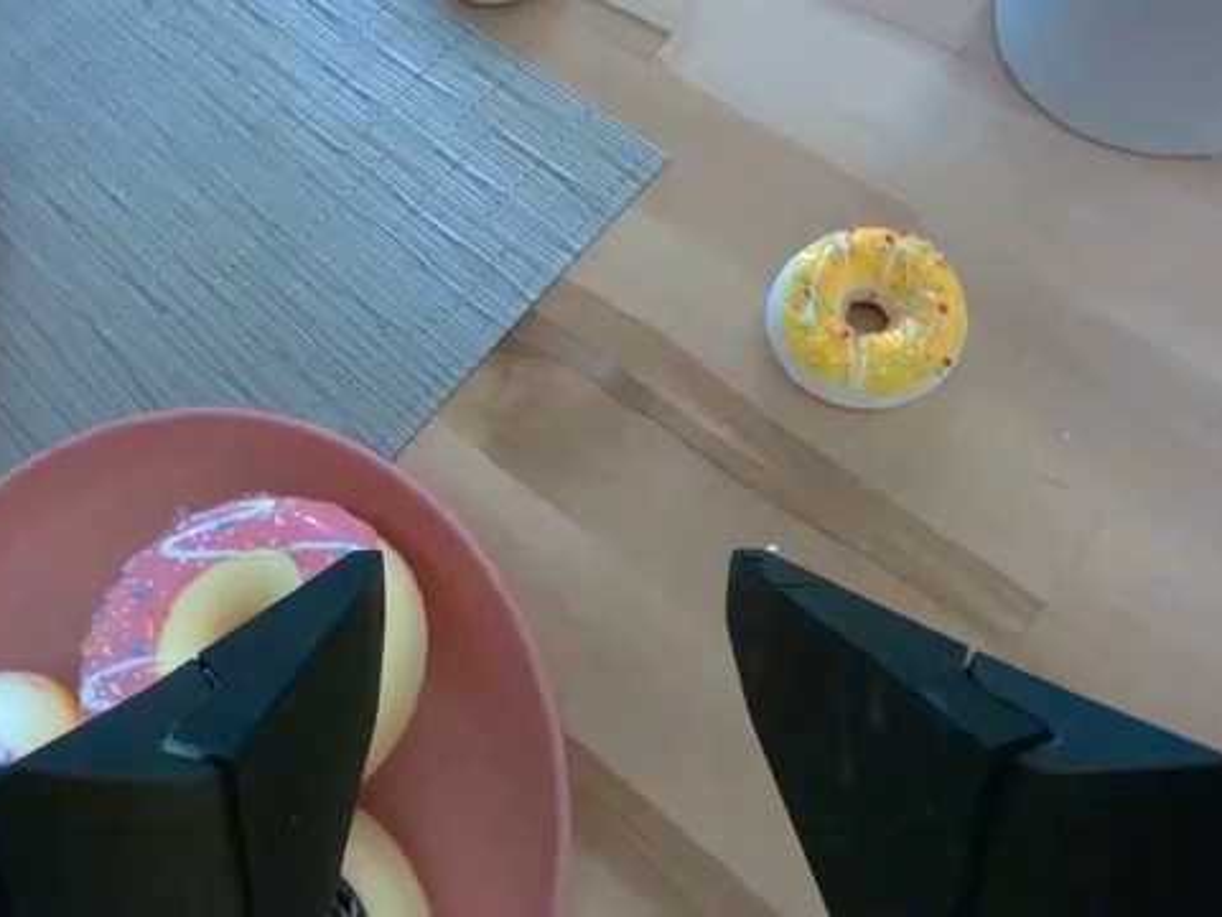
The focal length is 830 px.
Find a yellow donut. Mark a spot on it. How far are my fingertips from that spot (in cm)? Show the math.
Where the fingertips would meet: pixel (578, 600), depth ≈ 10.9 cm
Yellow donut: pixel (869, 271), depth ≈ 21.5 cm
Forward = object depth − fingertip depth = 21.5 − 10.9 = 10.6 cm
Right of the fingertips ≈ 8.6 cm
Down from the fingertips ≈ -6.7 cm
Distance = √(forward² + right² + down²) = √(10.6² + 8.6² + (-6.7)²) = 15.2 cm
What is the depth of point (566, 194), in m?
0.255
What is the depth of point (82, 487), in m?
0.231
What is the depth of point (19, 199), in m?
0.291
